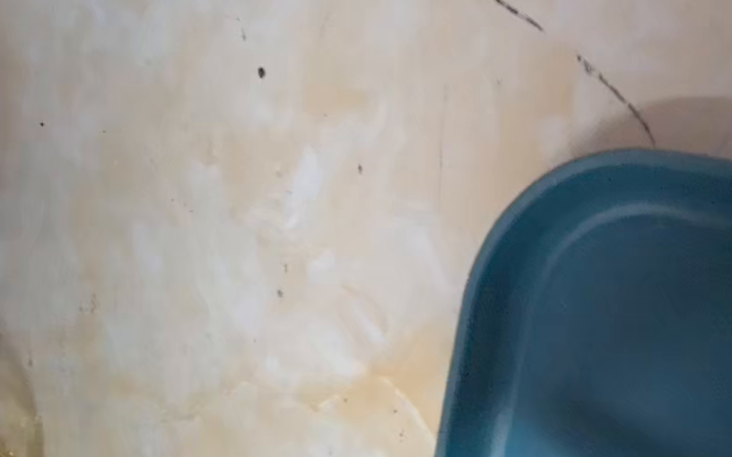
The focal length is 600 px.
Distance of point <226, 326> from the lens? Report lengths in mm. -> 204 millimeters
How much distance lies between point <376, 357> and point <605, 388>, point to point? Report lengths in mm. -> 66 millimeters
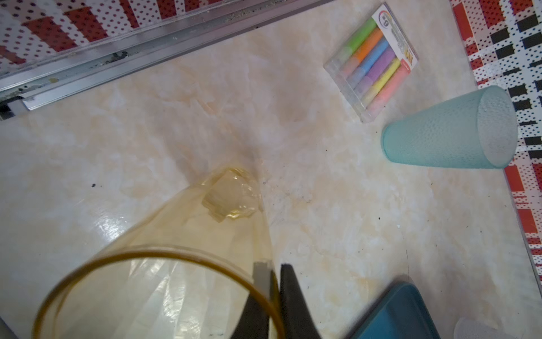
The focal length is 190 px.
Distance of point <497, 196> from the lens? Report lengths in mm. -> 407 millimeters
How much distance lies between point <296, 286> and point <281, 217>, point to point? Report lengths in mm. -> 155 millimeters
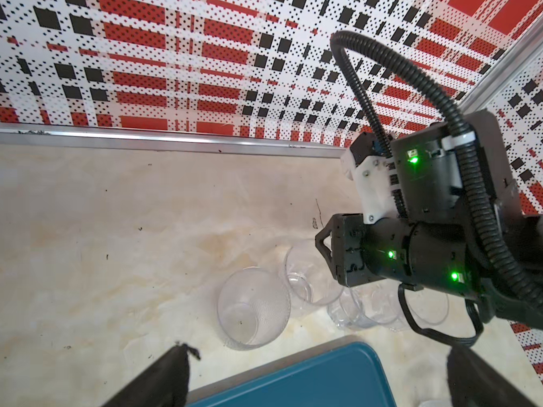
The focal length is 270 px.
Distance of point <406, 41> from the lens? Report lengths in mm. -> 458 millimeters
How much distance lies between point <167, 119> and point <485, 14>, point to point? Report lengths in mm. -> 594 millimeters
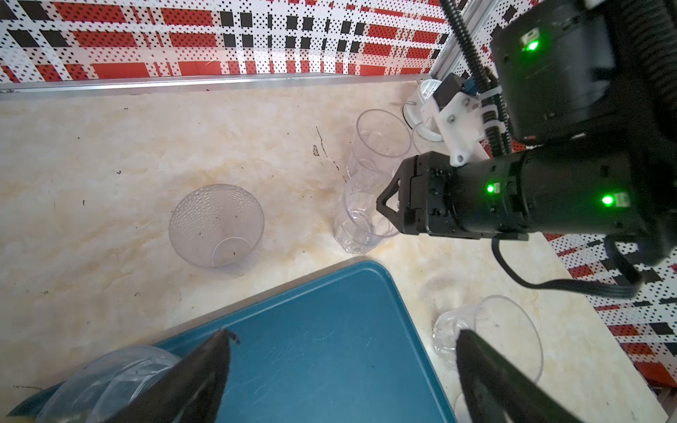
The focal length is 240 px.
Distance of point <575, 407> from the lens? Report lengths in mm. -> 332 millimeters
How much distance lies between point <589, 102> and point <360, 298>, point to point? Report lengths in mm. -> 272 millimeters
